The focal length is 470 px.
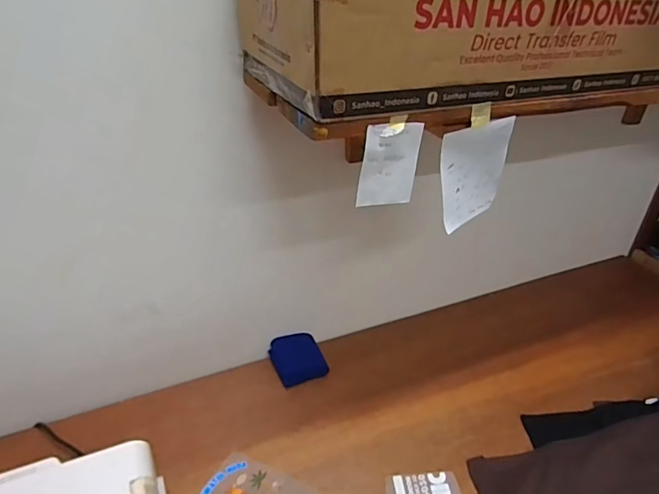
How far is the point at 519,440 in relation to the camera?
0.93 metres

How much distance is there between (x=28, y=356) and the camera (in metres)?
0.87

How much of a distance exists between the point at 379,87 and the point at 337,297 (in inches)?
26.72

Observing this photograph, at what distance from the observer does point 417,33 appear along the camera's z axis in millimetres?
513

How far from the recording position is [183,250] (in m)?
0.93

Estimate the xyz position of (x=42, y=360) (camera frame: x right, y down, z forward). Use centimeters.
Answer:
(-51.9, 20.8, 89.0)

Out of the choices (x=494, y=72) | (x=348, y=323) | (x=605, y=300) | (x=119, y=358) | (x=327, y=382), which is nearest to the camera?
(x=494, y=72)

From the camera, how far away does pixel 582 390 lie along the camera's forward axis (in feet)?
3.46

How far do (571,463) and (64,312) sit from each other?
37.97 inches

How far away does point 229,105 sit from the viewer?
832 mm

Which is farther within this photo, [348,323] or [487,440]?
[348,323]

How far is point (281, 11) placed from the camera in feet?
1.80

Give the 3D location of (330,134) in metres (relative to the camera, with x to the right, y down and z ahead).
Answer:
(0.002, -0.128, 0.546)

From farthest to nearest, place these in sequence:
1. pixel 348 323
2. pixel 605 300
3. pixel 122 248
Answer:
pixel 605 300
pixel 348 323
pixel 122 248

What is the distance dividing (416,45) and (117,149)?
480 mm

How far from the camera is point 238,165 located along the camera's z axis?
2.966 ft

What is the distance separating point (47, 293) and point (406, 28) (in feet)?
2.31

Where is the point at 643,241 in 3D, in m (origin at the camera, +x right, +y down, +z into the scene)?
(1.037, -0.017, 1.506)

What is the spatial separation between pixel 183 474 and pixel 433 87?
0.80 meters

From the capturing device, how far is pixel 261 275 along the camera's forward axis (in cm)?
104.6

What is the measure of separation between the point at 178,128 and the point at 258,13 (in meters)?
0.26

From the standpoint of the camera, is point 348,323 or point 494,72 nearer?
point 494,72

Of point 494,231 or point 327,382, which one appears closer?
point 327,382
